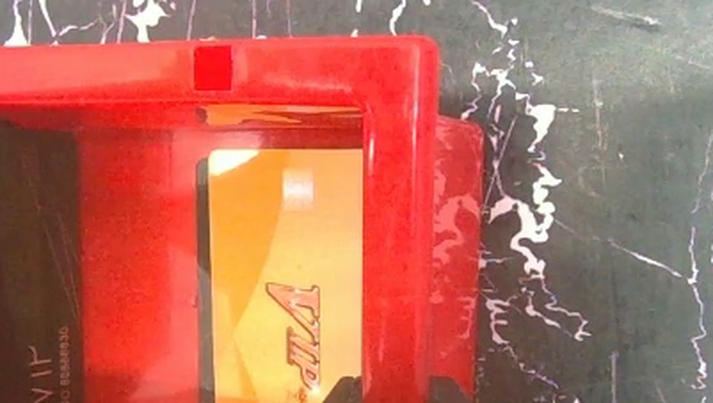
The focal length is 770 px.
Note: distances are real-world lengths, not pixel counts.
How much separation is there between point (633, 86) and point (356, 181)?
68 millimetres

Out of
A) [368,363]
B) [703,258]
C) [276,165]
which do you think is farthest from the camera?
[276,165]

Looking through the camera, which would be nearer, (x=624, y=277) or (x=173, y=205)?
(x=624, y=277)

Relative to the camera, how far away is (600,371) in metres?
0.18

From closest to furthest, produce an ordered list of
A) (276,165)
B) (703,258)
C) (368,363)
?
(368,363) → (703,258) → (276,165)

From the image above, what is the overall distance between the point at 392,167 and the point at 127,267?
0.13 m

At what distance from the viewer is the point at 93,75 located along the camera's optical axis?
0.437 feet

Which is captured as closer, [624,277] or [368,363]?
[368,363]

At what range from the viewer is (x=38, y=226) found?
0.732 feet

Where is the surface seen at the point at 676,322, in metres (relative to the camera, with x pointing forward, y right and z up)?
(0.173, 0.075, -0.028)

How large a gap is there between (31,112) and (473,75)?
4.28 inches

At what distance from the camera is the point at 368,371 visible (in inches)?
4.75

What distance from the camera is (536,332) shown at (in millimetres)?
185

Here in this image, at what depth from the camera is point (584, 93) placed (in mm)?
179

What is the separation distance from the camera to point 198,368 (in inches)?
8.52

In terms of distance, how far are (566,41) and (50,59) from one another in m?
0.11

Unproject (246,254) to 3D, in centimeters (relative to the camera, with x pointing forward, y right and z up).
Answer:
(20.6, -2.9, -1.4)

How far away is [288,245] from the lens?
20.1 centimetres

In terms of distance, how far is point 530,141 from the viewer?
184mm

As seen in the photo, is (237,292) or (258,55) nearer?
(258,55)

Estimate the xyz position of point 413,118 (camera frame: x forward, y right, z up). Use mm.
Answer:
(115, 9, 12)

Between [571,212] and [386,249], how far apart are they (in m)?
0.08

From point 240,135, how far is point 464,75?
0.195 ft
